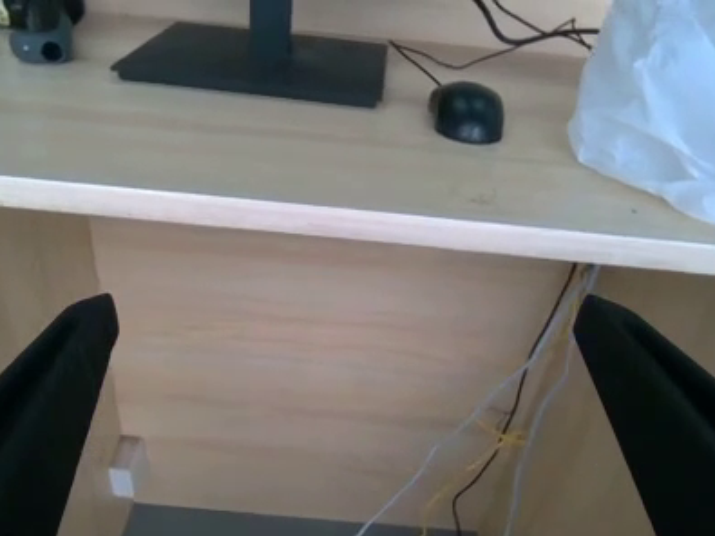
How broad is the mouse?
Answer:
approx. 0.050 m
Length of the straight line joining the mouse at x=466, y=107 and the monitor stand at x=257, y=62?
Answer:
approx. 0.194 m
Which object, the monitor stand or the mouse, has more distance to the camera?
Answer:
the monitor stand
